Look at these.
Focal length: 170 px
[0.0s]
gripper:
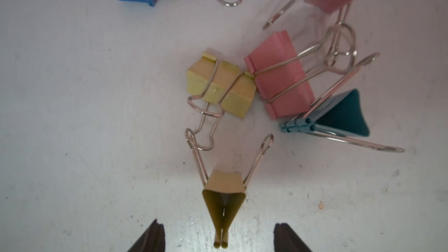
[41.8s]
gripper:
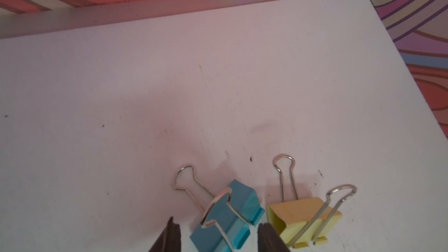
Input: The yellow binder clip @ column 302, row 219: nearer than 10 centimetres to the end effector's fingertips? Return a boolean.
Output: True
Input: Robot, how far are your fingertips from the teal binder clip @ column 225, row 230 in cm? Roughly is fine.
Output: 2 centimetres.
